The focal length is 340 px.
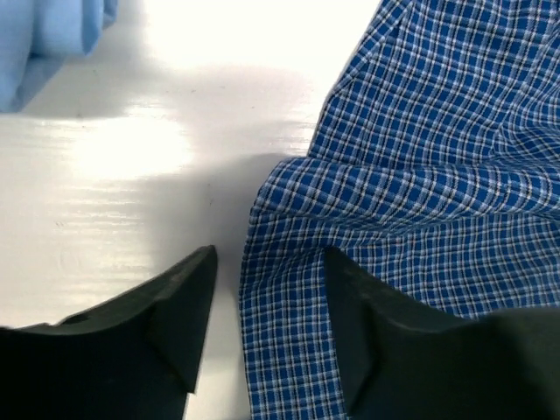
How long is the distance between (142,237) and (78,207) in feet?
0.089

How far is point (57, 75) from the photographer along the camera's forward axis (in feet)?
0.410

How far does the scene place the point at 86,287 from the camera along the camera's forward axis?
14.4 centimetres

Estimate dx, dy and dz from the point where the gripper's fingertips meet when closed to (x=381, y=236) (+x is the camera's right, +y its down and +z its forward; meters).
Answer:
(0.051, -0.006, 0.005)

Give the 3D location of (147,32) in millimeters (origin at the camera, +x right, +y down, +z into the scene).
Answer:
(-51, -68, 127)

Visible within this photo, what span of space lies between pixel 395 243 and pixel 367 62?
0.266 ft

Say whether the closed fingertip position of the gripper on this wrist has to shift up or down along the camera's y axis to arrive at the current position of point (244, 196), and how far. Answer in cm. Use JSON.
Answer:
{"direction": "up", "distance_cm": 2.4}

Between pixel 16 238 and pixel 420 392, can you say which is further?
pixel 16 238

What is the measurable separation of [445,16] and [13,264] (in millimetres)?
207

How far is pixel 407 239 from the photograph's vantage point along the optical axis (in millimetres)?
160

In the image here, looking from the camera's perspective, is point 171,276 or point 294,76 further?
point 294,76

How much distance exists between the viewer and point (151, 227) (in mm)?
144

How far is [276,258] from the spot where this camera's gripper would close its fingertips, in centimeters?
0.6

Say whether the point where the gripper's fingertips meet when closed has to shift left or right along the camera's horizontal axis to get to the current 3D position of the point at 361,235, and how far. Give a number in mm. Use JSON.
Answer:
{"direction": "right", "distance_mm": 41}

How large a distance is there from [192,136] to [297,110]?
45mm

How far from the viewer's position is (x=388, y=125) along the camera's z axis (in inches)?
5.97

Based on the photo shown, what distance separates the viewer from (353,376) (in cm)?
9.1

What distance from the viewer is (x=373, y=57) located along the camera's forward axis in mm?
145

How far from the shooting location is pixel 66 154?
13.1 cm

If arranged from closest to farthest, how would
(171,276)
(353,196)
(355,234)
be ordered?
1. (171,276)
2. (353,196)
3. (355,234)

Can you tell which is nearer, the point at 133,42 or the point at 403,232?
the point at 133,42

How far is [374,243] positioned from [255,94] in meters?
0.084

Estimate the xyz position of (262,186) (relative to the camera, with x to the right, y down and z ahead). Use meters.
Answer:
(-0.008, -0.011, 0.138)

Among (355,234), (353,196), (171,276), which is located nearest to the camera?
(171,276)

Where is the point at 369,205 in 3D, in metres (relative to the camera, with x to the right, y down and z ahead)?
(0.033, -0.004, 0.128)

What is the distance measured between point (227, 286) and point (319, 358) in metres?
0.055

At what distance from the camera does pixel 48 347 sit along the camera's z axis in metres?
0.044
